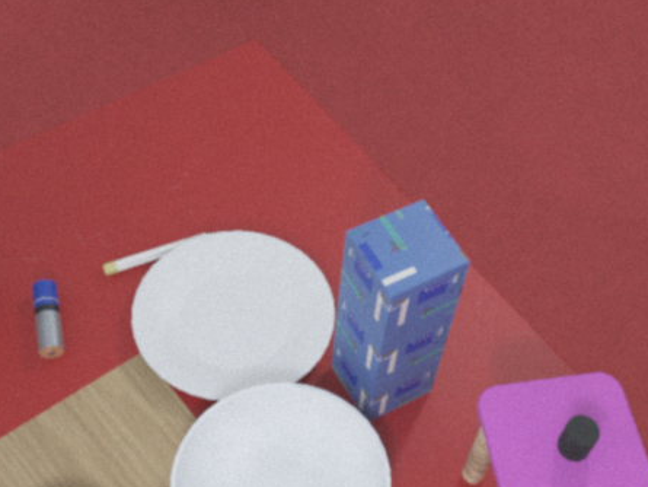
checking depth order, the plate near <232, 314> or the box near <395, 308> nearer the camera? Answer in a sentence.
Out of the plate near <232, 314> and the box near <395, 308>, closest to the camera is the box.
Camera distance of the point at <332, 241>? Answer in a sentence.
The distance from the camera to the point at <332, 241> is 95.2cm.
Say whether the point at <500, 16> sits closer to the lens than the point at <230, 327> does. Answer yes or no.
no
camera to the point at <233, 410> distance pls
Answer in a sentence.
Judging by eye, the point at <233, 410> is 80.4cm from the camera.
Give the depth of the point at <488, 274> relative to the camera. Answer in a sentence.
The distance between the camera and the point at <488, 274> comes out to 193.3cm.
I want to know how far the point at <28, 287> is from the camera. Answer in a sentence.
Judging by eye, the point at <28, 287> is 90.5cm from the camera.
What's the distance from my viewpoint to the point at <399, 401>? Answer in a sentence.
Looking through the camera, the point at <399, 401> is about 83.9cm away.
